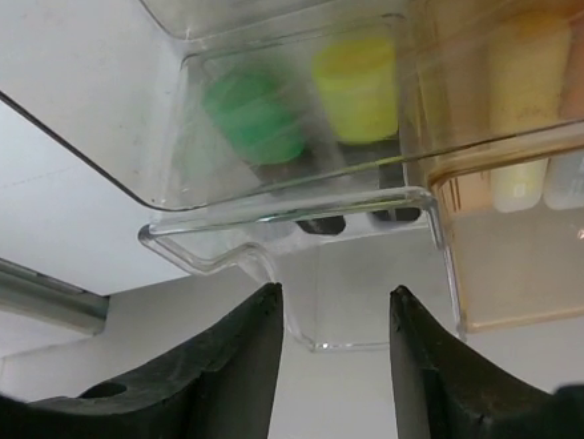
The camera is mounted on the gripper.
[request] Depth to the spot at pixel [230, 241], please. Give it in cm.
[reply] 19.0
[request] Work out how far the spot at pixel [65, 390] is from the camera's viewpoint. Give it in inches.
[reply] 16.2
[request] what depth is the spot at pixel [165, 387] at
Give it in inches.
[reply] 3.1
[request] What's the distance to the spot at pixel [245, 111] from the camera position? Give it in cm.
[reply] 16.3
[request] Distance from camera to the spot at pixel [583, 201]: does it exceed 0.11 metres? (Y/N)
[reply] Y
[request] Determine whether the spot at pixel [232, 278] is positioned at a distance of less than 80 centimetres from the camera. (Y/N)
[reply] Y
